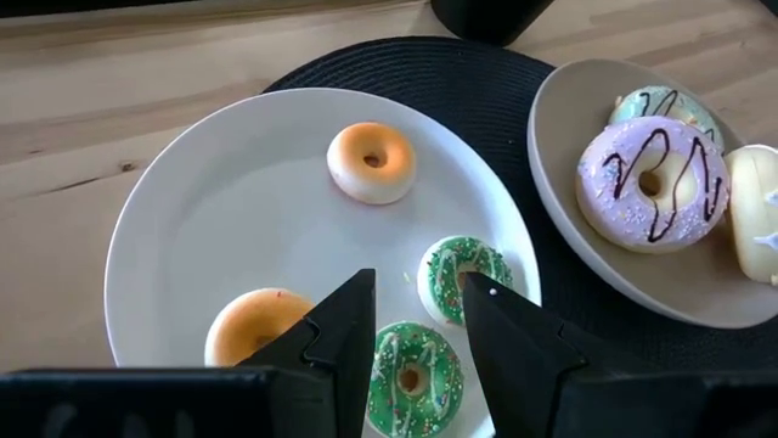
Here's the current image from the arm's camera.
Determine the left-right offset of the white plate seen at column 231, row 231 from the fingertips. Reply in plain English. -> It comes to 9.0cm to the left.
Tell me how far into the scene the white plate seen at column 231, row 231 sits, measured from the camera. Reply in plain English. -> 19.6cm.
